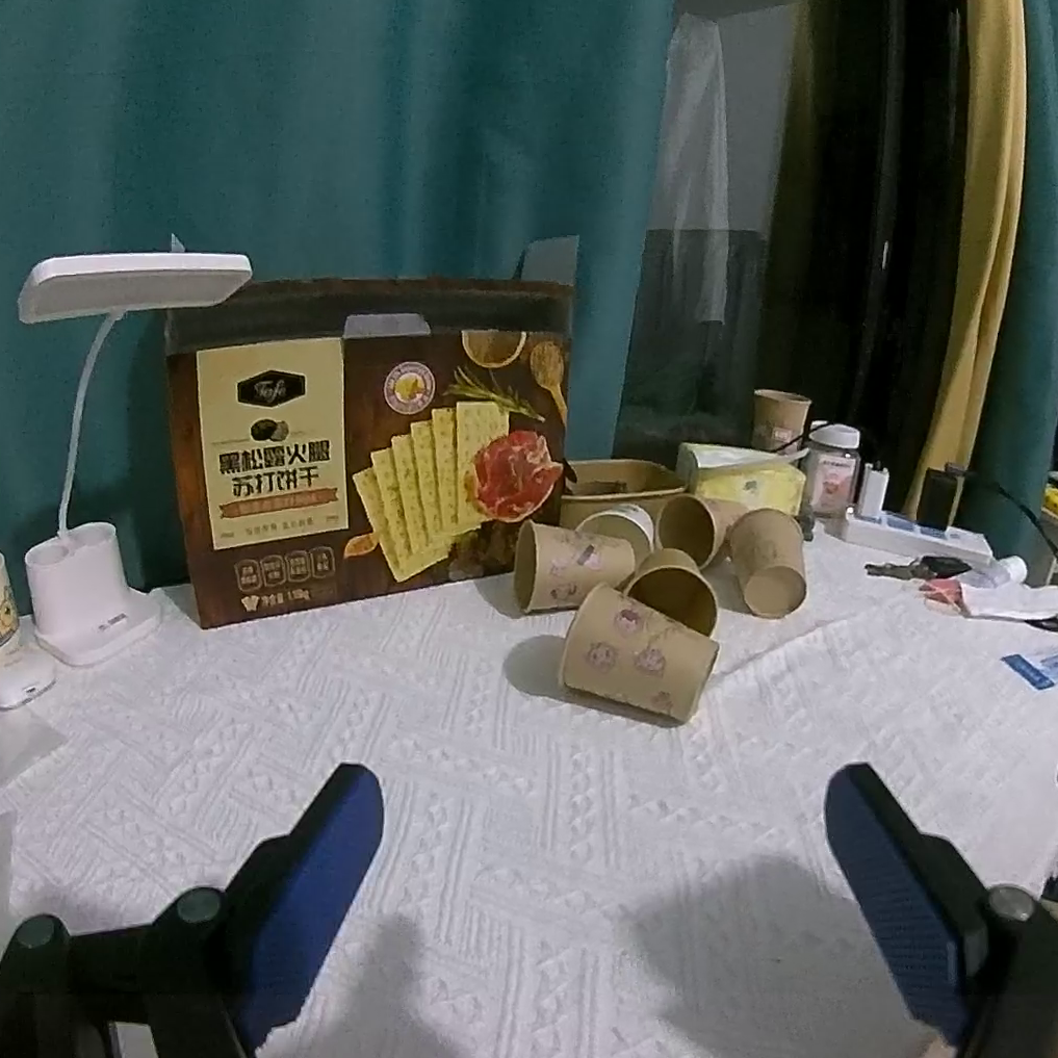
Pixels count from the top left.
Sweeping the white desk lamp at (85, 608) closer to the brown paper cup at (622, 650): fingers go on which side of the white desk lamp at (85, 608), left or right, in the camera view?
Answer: left
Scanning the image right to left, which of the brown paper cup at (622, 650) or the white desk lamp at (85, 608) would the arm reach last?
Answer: the white desk lamp
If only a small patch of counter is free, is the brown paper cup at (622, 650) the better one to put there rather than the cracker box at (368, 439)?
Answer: yes
